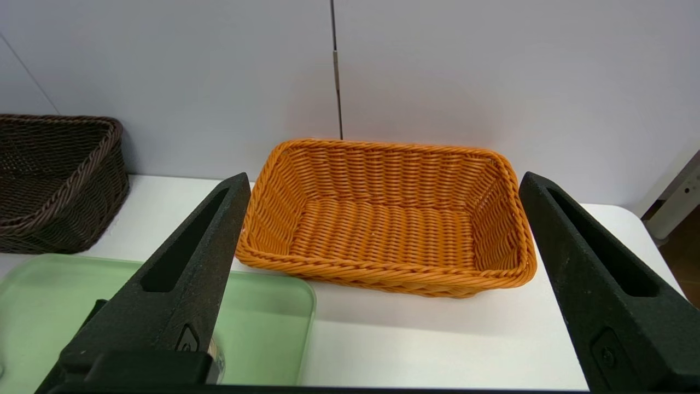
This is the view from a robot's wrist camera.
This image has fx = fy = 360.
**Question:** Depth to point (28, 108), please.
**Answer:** 19.7in

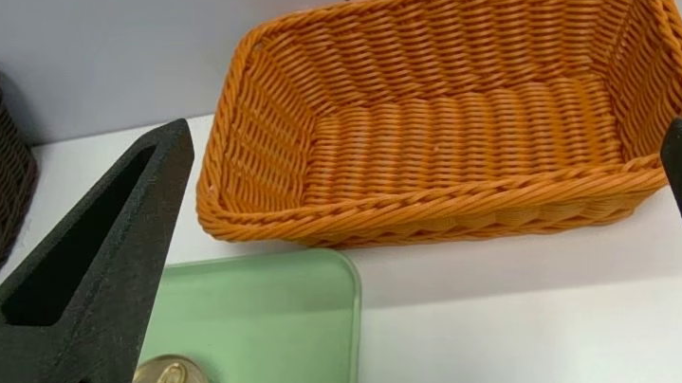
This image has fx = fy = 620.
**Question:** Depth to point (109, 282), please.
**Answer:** 3.5in

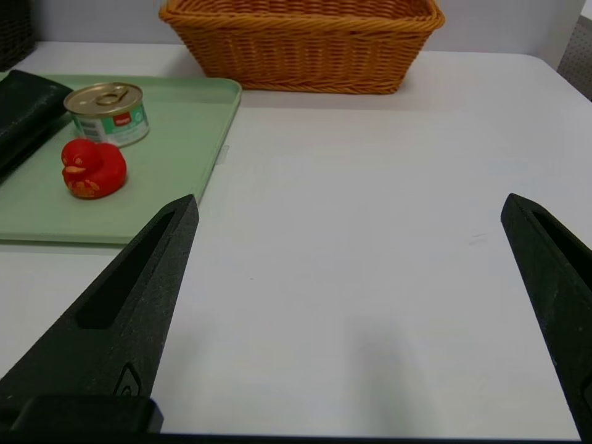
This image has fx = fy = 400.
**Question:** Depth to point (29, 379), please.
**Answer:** 2.5in

